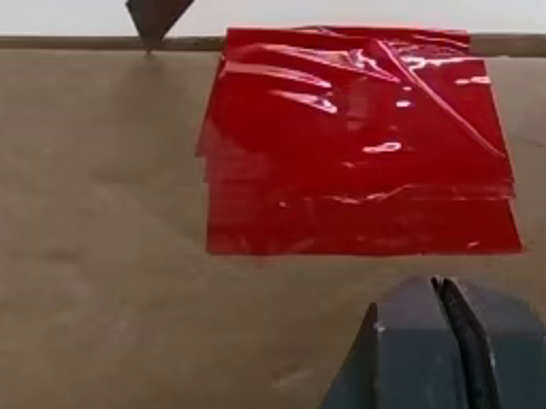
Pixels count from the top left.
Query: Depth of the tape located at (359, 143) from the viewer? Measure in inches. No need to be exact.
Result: about 5 in
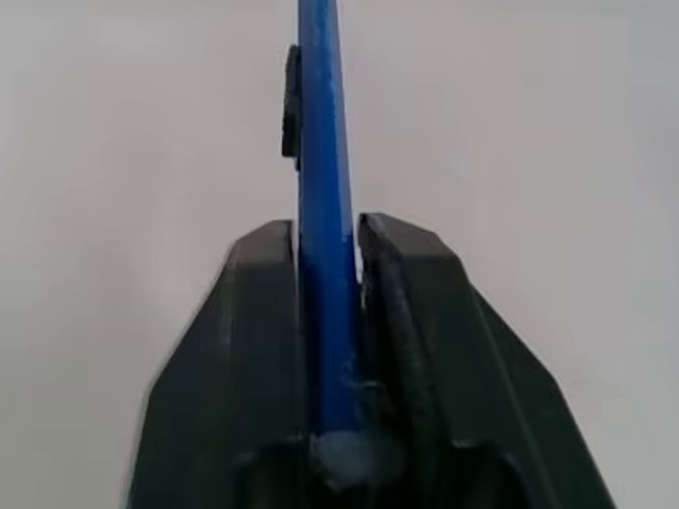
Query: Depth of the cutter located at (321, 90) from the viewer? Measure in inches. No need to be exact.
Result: about 4 in
